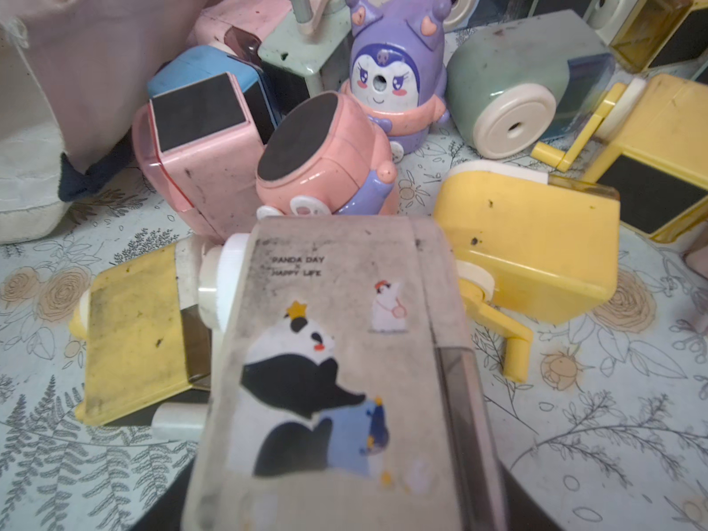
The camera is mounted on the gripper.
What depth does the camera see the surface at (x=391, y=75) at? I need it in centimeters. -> It's 17.5 centimeters away.
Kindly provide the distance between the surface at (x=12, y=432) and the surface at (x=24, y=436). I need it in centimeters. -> Roughly 1.0 centimeters.
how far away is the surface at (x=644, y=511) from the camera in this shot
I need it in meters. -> Depth: 0.138 meters.
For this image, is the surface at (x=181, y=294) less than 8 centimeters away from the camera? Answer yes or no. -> no
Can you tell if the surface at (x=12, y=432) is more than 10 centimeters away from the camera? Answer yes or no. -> yes
